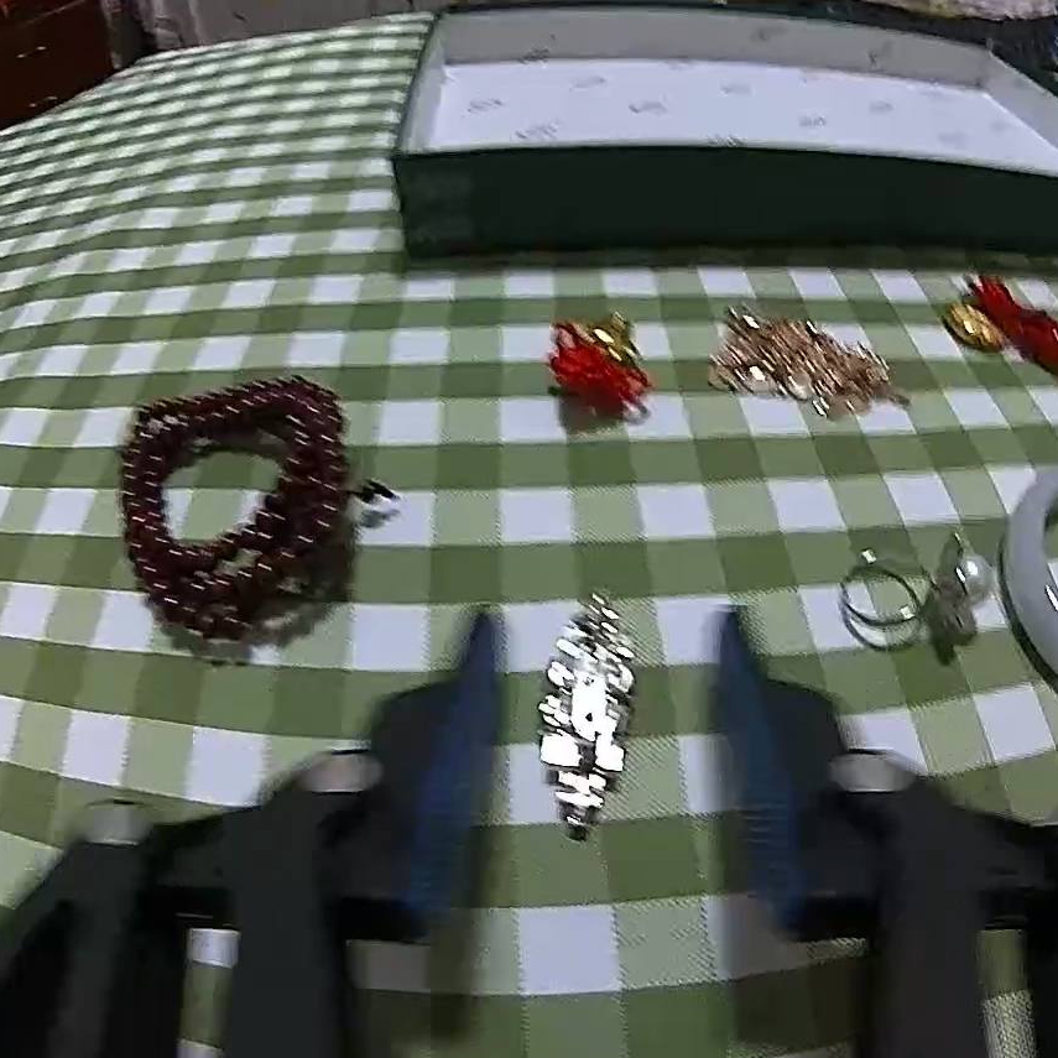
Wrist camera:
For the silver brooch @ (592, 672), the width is 15 millimeters.
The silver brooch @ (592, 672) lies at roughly 131 millimeters from the camera.
